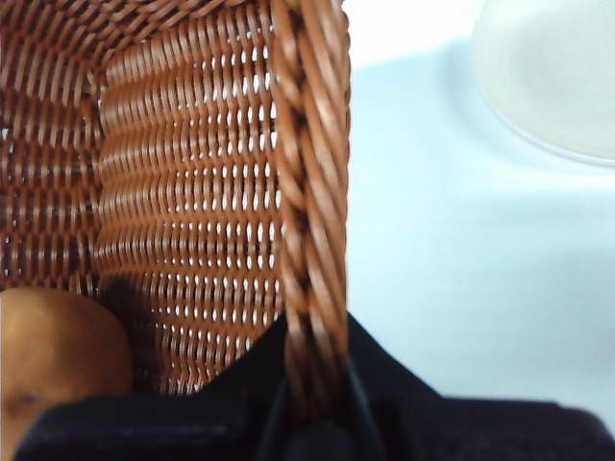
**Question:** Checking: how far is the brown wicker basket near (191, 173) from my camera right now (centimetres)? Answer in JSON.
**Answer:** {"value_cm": 19.6}

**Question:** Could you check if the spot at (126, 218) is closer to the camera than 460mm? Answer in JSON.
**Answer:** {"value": true}

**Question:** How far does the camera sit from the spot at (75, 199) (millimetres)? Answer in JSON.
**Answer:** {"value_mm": 234}

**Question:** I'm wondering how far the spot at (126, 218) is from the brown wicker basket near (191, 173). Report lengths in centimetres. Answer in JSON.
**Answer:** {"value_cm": 5.1}

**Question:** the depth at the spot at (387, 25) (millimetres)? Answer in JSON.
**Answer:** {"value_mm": 393}

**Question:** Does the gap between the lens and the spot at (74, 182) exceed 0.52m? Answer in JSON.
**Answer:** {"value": false}

